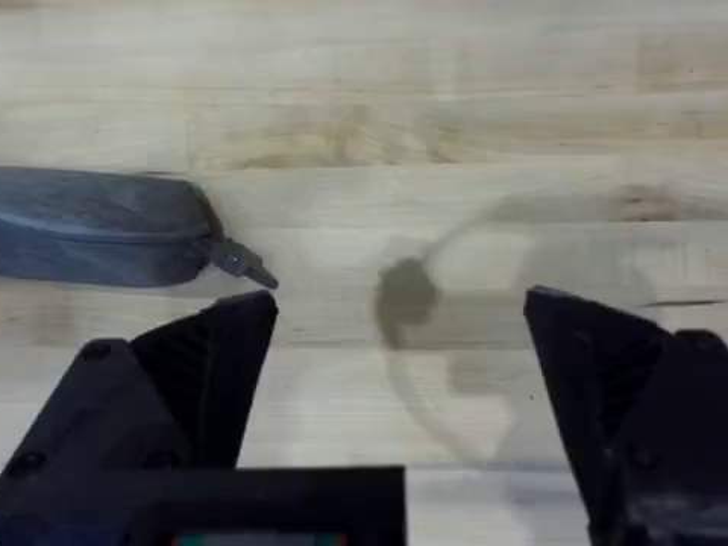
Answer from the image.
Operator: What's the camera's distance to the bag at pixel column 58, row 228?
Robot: Maybe 0.356 m.
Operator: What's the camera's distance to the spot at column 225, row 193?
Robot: Maybe 0.434 m.
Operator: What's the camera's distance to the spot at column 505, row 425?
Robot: Maybe 0.400 m.
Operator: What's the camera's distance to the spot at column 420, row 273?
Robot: Maybe 0.409 m.
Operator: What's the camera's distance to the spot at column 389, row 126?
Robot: Maybe 0.412 m.
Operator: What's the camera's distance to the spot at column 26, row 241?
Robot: Maybe 0.379 m.
